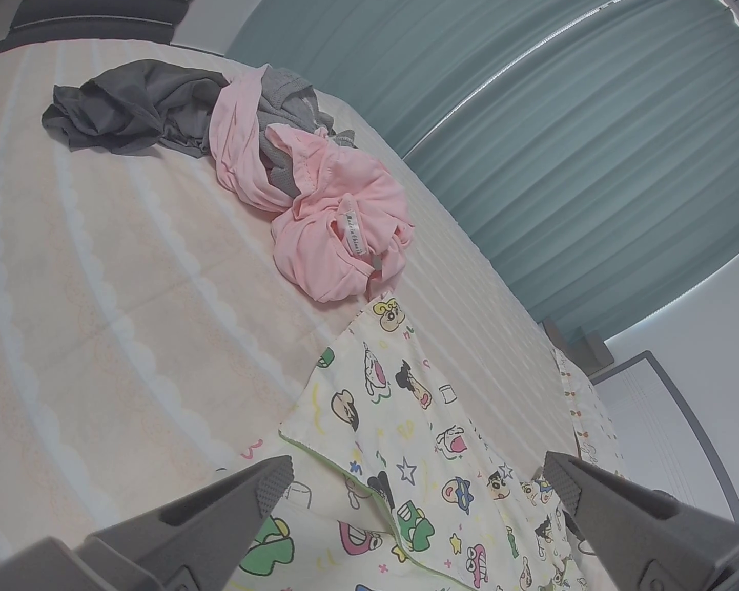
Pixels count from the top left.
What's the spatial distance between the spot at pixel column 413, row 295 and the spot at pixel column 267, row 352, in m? 0.287 m.
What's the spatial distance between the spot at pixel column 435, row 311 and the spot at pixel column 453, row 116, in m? 1.242 m.
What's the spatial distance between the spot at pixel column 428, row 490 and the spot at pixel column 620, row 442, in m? 1.175 m.
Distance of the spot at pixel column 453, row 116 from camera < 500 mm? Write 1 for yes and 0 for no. 0
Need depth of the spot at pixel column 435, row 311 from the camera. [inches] 18.5 in.
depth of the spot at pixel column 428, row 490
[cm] 21.9 cm.
